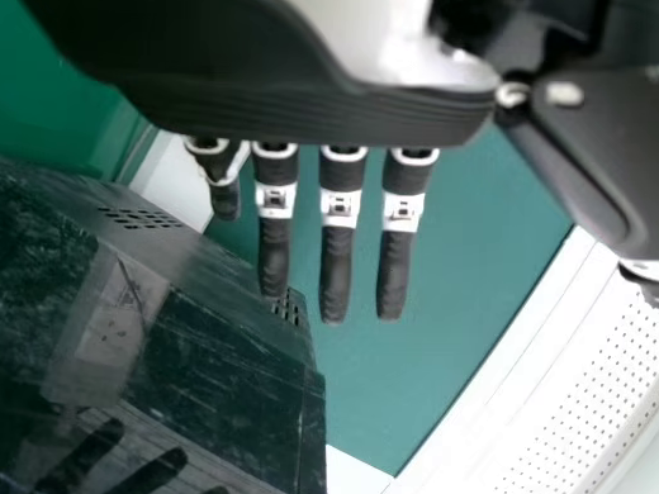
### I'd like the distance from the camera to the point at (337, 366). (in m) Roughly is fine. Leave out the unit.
0.72

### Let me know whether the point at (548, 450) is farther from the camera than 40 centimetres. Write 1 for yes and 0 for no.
1

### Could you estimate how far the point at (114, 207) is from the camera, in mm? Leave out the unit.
424

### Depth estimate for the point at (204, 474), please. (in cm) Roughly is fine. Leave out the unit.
15

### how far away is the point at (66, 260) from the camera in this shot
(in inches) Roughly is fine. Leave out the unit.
9

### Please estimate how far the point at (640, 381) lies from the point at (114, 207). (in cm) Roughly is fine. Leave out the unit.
82

